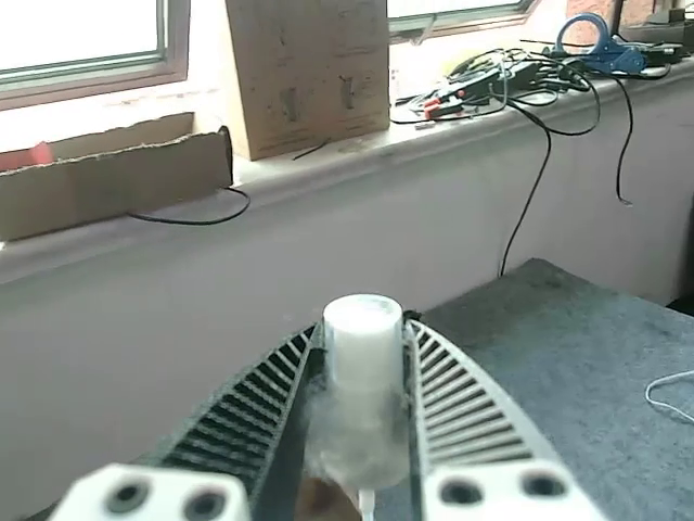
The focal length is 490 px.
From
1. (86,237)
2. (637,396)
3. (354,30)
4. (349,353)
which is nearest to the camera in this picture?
(349,353)

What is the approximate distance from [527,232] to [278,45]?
18.88 inches

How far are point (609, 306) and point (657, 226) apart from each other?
486 mm

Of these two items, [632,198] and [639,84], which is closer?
[639,84]

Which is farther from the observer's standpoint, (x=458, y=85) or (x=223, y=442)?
(x=458, y=85)

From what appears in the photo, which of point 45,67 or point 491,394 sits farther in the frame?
point 45,67

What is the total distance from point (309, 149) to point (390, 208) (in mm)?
122

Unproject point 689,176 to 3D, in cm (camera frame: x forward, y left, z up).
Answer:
(103.8, -72.6, 17.6)

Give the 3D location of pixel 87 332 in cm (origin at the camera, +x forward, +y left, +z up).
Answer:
(44.1, 23.2, -6.5)

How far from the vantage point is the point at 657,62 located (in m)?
0.856

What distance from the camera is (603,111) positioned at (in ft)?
2.589

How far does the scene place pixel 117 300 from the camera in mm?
447

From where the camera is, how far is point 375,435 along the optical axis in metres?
0.123

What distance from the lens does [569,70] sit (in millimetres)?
780

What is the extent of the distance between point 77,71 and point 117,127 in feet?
1.283

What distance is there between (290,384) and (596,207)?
2.926ft

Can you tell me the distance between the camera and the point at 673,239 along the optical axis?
1.084m

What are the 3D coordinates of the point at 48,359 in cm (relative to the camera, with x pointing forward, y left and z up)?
(42.9, 26.0, -8.7)

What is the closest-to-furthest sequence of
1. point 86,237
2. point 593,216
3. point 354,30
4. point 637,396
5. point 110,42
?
point 86,237, point 637,396, point 354,30, point 110,42, point 593,216

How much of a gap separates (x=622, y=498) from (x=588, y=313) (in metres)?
0.288

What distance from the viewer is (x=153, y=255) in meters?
0.454

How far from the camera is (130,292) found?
1.483ft

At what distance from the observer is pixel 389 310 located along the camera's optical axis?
128 mm
